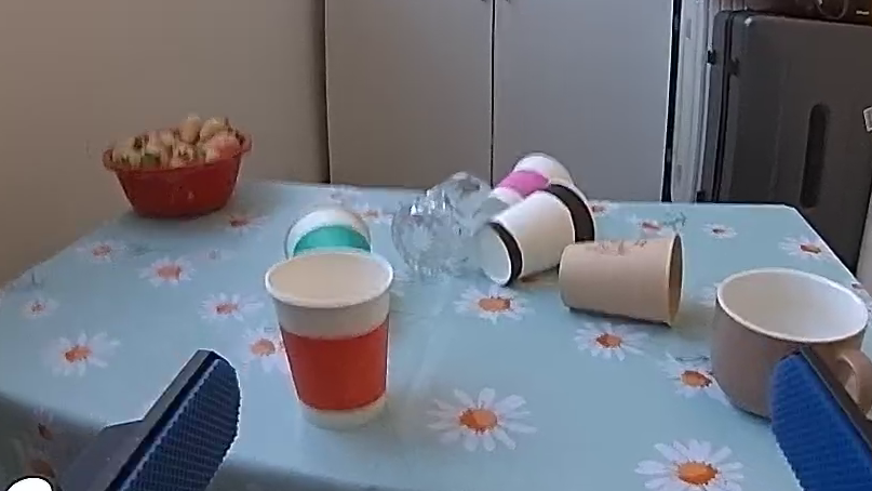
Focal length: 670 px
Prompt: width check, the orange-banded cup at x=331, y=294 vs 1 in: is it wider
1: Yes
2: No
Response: 1: Yes

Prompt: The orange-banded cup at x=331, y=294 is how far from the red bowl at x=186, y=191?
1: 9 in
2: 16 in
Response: 2: 16 in

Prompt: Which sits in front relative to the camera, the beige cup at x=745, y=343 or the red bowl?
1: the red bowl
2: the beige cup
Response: 2: the beige cup

